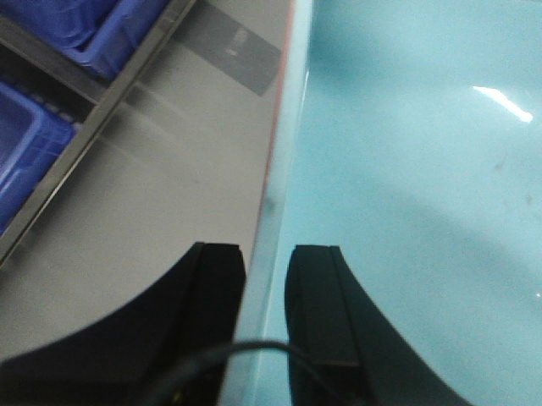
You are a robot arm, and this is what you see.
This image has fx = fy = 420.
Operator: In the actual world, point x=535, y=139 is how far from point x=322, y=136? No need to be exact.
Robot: 4 inches.
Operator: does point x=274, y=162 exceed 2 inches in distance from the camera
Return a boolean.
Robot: True
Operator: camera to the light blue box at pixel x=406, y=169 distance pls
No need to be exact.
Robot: 8 inches.
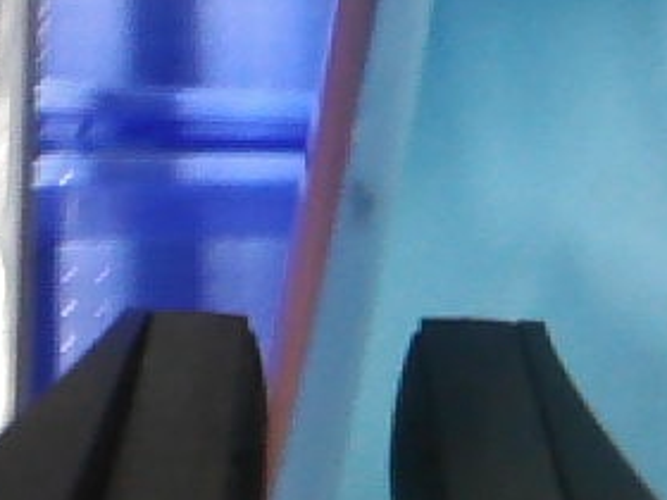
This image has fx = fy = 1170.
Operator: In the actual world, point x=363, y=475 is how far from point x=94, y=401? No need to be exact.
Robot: 6 inches.
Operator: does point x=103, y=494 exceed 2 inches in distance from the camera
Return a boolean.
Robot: True
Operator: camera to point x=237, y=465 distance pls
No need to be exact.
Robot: 4 inches.
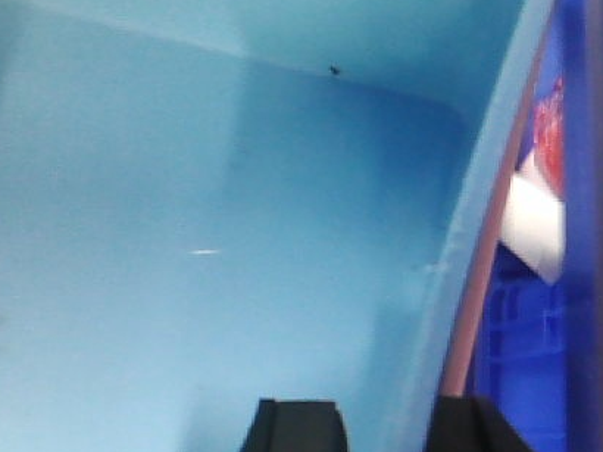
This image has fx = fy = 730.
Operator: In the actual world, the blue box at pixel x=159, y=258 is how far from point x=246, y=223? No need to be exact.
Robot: 1 inch.
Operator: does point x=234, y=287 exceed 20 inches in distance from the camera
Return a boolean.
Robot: False
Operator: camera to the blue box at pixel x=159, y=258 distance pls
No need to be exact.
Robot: 9 inches.
